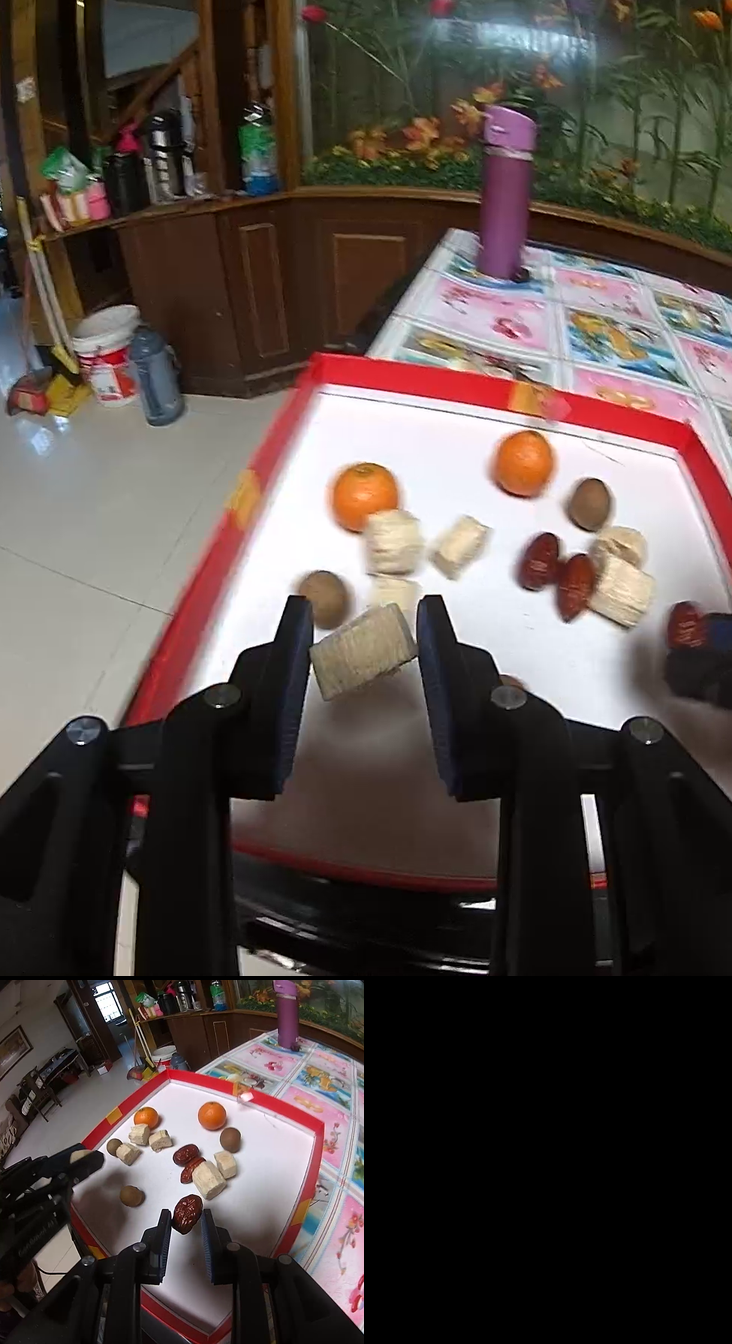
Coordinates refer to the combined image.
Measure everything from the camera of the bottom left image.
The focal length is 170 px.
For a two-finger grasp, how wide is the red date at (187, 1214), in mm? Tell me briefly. I'd estimate 18 mm.
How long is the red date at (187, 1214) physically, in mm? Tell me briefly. Maybe 29 mm.
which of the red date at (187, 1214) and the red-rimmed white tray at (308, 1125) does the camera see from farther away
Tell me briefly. That would be the red-rimmed white tray.
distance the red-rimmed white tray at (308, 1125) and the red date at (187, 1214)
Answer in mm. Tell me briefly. ~186 mm
